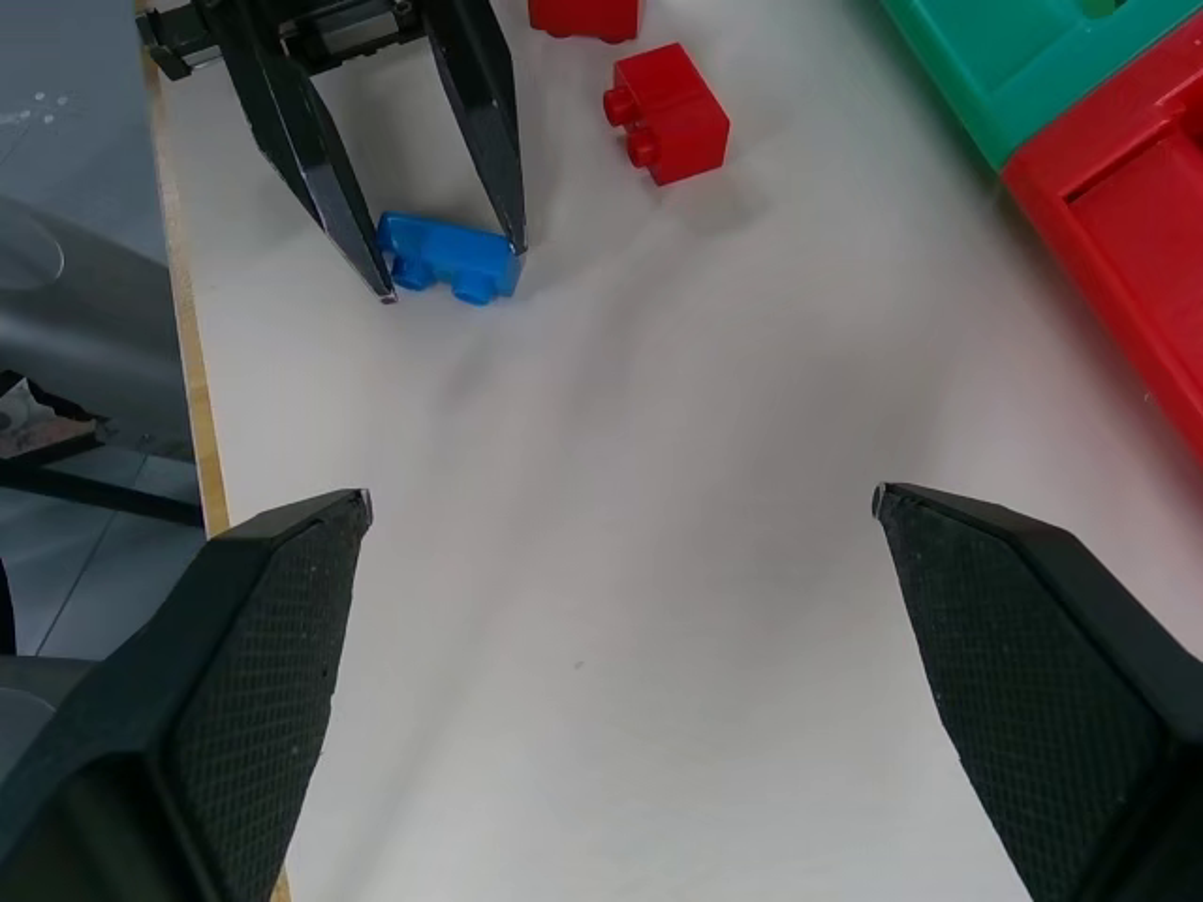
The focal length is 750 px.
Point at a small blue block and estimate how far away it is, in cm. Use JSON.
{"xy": [433, 252], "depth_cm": 17.7}
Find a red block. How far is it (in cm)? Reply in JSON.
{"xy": [662, 102], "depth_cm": 18.9}
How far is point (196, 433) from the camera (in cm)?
16.9
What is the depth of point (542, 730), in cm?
15.1
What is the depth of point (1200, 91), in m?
0.139
